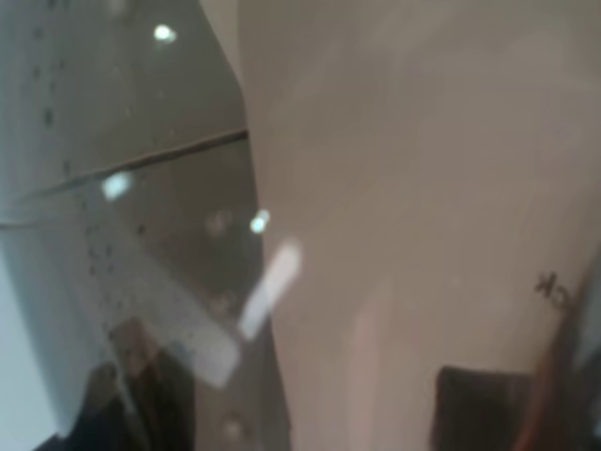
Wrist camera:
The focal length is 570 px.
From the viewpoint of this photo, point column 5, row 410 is 0.364 m away.
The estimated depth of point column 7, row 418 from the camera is 0.364 m.
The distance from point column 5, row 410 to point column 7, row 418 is 0.005 m.
